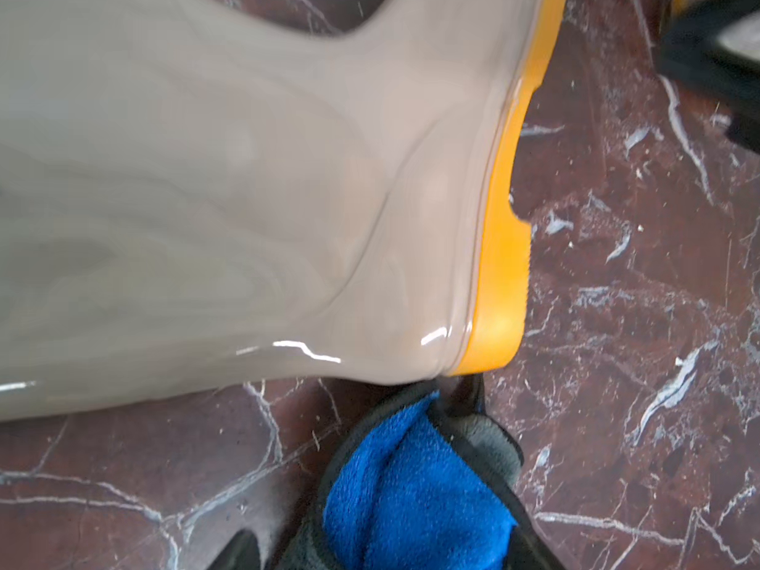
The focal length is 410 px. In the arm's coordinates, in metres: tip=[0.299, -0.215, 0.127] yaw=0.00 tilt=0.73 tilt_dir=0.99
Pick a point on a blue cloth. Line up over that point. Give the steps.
Blue cloth: pixel (419, 525)
Where the gripper would land: (279, 452)
Error right in the picture: about 0.047 m
Error up in the picture: about -0.023 m
Picture right, in the arm's axes = (cos(yaw), sin(yaw)) = (cos(0.00), sin(0.00)) = (1.000, 0.000)
Picture up, in the arm's axes = (-sin(yaw), cos(yaw)) = (0.000, 1.000)
Move = error right * picture right + error up * picture up = 0.047 * (1.000, 0.000) + (-0.023) * (0.000, 1.000) = (0.047, -0.023) m
Target = tip + move = (0.299, -0.215) + (0.047, -0.023) = (0.346, -0.238) m
Length of the move = sqrt(0.047^2 + (-0.023)^2) = 0.052 m
Already lined up (within 0.02 m)? 0.052 >= 0.02, so no
